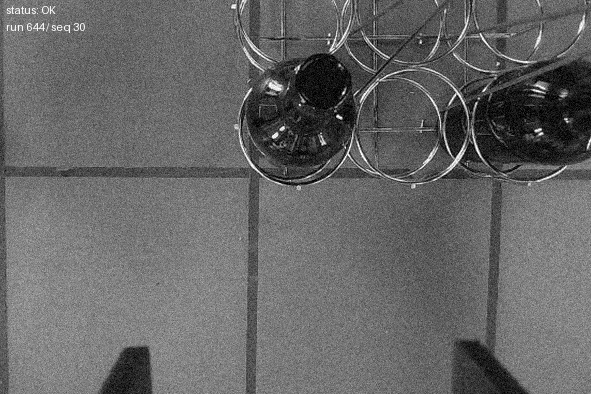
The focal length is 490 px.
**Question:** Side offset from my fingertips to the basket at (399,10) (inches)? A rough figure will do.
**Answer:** 5 inches right, more or less.

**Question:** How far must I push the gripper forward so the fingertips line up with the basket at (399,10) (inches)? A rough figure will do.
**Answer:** Still 13 inches.

